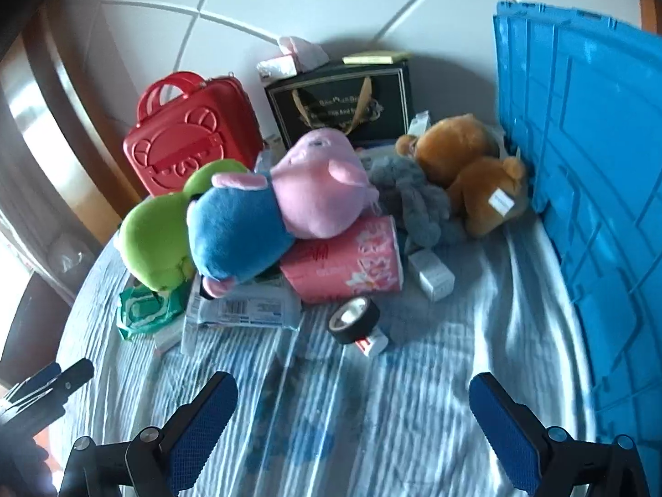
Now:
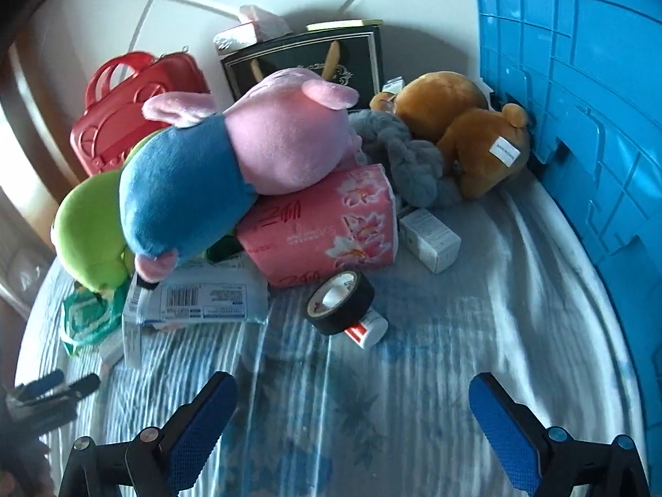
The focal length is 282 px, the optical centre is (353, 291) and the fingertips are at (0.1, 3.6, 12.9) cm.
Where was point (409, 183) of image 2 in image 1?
[416, 228]
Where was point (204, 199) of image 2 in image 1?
[257, 243]
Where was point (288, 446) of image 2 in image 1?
[303, 423]
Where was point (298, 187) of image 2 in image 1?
[326, 237]
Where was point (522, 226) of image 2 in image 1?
[514, 266]
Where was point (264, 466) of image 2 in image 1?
[284, 437]
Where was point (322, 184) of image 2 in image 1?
[344, 234]
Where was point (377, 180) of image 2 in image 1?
[386, 232]
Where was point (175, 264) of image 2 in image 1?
[234, 286]
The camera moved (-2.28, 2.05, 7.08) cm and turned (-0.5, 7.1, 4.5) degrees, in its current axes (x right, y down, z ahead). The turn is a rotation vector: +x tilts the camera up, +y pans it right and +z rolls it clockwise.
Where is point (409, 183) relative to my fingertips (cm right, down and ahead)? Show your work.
In image 1: (416, 228)
Lens distortion: too large to triangulate
Depth ~ 23.7 cm
Right of the camera ~ 5.0 cm
Down from the camera ~ -9.8 cm
Offset = (right, down, depth) - fingertips = (5.0, -9.8, 23.7) - (0.1, 3.6, 12.9) = (4.9, -13.4, 10.8) cm
Would the fingertips close on that exact spot? no
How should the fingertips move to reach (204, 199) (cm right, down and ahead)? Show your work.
In image 1: (257, 243)
Lens distortion: too large to triangulate
Depth ~ 14.9 cm
Right of the camera ~ -9.2 cm
Down from the camera ~ -5.7 cm
Offset = (right, down, depth) - fingertips = (-9.2, -5.7, 14.9) - (0.1, 3.6, 12.9) = (-9.3, -9.3, 2.0) cm
Would the fingertips close on that exact spot? no
